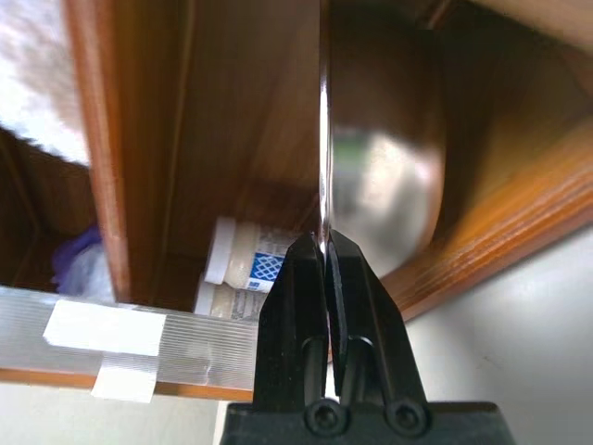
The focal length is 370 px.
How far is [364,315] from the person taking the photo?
0.075 meters

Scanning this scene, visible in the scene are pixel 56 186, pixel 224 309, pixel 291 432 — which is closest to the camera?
pixel 291 432

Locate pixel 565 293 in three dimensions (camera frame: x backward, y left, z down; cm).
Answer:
(-12.2, -9.2, 2.4)

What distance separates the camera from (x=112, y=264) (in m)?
0.206

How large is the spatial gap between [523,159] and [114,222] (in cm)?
17.3

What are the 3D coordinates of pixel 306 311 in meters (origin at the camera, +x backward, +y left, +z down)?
(-0.076, -0.003, 0.019)

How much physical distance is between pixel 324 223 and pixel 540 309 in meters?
0.089

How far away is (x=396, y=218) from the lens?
0.123m

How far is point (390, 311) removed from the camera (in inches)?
3.01

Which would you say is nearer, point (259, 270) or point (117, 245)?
point (117, 245)

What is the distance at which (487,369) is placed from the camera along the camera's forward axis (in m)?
0.144

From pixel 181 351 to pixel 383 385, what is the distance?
0.207m

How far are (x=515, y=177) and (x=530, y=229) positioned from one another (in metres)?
0.021

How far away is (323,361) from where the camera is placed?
0.073 meters

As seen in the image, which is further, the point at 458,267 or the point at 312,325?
the point at 458,267

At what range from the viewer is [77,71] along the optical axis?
98 mm

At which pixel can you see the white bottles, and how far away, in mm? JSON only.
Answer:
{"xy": [243, 267], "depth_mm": 278}

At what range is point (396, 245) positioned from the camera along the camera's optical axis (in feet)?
0.433
